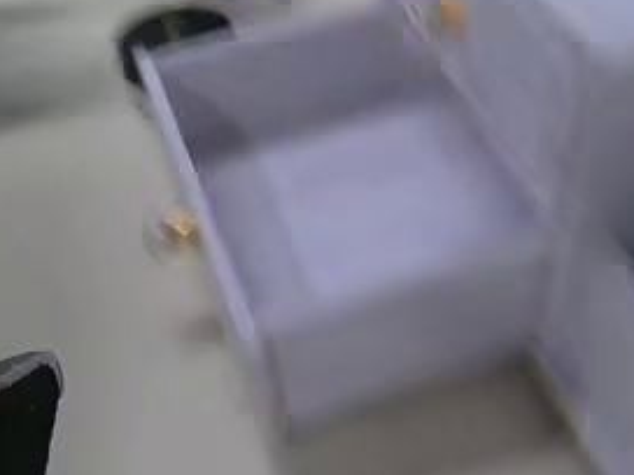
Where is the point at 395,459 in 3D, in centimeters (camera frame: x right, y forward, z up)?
(2.4, 28.4, -7.0)

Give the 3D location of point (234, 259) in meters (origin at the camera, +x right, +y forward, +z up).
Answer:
(-0.030, 0.330, -0.008)

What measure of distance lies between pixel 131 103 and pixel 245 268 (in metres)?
0.13

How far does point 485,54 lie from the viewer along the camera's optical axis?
10.84 inches

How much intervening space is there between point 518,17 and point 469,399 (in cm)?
12.2

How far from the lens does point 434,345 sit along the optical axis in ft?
0.93

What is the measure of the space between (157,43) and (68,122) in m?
0.05

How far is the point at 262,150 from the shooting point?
36.5 centimetres

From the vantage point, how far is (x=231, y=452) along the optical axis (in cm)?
28.7

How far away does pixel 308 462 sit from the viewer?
28.4cm

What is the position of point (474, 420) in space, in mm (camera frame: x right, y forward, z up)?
(51, 293, -59)

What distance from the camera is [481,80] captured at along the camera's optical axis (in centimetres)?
28.3

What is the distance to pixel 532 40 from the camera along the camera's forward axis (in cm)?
24.6

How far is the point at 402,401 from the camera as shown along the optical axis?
29.9 cm

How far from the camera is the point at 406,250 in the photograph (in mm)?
324
